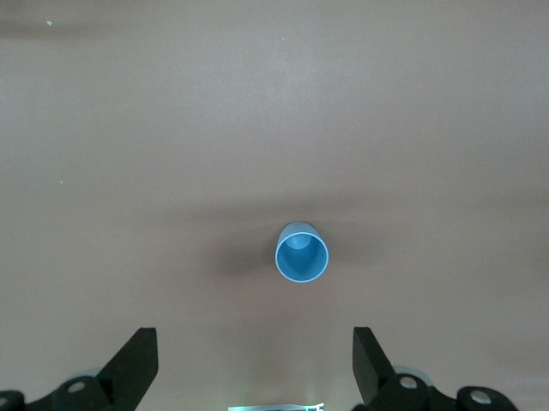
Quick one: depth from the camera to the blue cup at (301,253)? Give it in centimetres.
About 57.2 centimeters.
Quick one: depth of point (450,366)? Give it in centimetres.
About 65.0 centimeters.
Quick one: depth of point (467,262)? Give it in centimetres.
About 59.9 centimeters.
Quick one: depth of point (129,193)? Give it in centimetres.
About 56.6 centimeters.
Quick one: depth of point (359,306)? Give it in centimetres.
About 61.9 centimeters.
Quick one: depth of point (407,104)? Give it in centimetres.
About 53.4 centimeters.
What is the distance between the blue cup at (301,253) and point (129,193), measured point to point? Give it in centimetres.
I get 31.2 centimeters.
